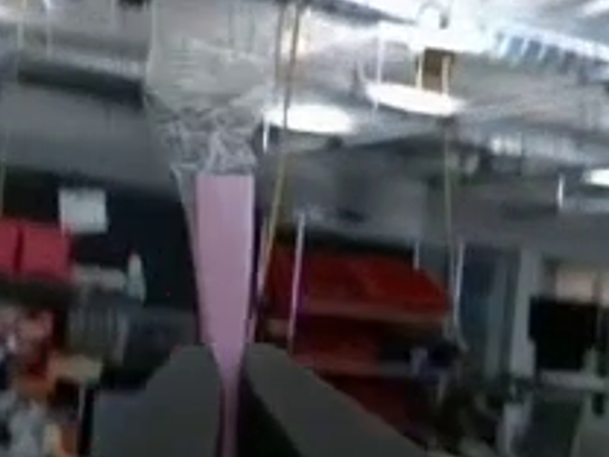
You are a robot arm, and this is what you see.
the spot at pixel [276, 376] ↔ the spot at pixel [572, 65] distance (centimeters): 508
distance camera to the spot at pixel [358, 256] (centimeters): 523
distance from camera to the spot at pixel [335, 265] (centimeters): 507
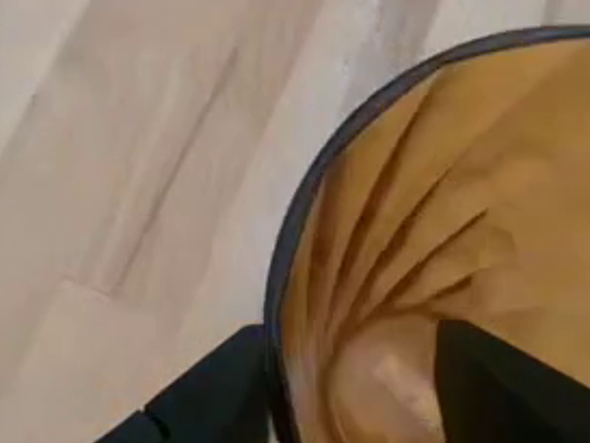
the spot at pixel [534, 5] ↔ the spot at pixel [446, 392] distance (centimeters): 24
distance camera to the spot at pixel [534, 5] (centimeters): 30
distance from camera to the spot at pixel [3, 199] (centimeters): 27
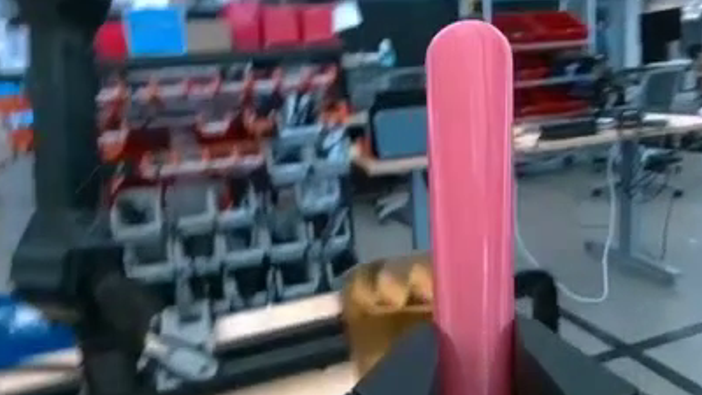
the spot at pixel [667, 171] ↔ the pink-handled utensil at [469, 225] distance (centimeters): 500
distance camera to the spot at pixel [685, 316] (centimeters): 234
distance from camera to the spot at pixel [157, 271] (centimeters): 209
